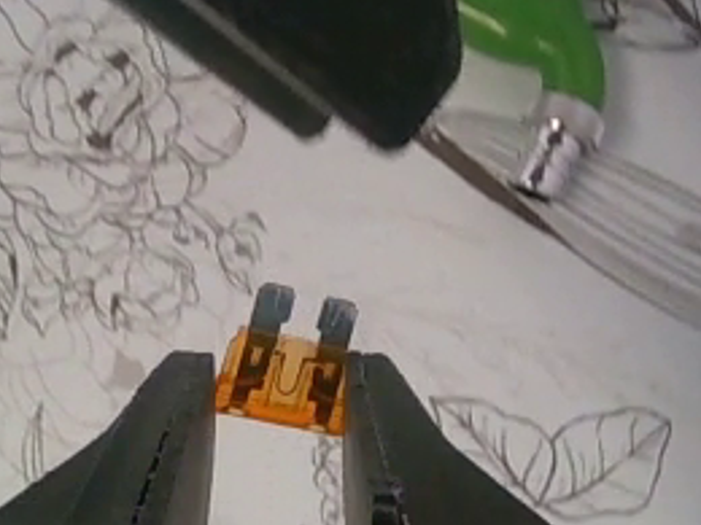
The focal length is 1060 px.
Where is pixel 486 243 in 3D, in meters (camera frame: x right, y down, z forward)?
(0.040, -0.006, 0.320)

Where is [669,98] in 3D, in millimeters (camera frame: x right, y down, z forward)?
(97, -50, 329)

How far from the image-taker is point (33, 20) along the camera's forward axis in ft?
1.155

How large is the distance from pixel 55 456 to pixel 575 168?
0.178 m

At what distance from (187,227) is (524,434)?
4.66 inches

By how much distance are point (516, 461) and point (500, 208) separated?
0.247 ft

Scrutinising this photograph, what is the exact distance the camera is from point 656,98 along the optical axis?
32.9cm

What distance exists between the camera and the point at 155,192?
33.1 cm

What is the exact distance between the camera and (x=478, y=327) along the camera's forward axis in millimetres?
312

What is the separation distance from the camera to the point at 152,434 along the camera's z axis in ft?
0.351

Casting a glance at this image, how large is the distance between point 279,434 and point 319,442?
12 mm

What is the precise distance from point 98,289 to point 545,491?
0.145 m

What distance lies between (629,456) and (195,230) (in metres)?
0.143

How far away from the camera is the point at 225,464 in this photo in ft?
1.002

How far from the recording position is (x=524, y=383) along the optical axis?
30.7 centimetres

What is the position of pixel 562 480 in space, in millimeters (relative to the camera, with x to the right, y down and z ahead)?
(58, 61, 298)

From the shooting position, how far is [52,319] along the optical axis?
321mm

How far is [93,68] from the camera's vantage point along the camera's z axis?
0.345m
